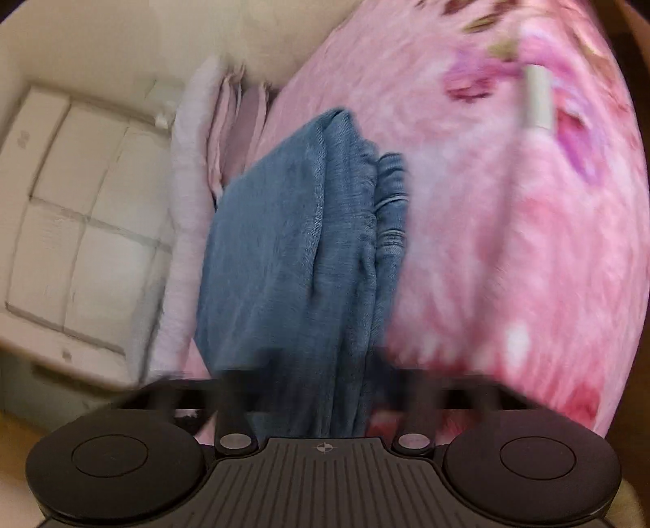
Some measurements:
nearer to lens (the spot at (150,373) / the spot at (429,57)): the spot at (429,57)
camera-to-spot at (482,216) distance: 13.9 centimeters
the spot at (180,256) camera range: 78.8 centimeters
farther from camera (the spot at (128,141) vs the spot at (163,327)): the spot at (128,141)
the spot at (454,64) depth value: 16.4 centimeters
